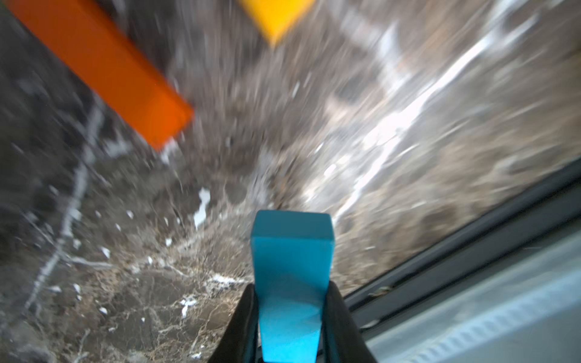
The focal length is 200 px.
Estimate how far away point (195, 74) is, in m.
0.118
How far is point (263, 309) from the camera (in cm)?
8.5
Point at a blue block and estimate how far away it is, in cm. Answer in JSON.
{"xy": [293, 238], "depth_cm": 6.8}
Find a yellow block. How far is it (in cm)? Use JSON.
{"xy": [273, 14], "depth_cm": 9.5}
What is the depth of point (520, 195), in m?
0.143
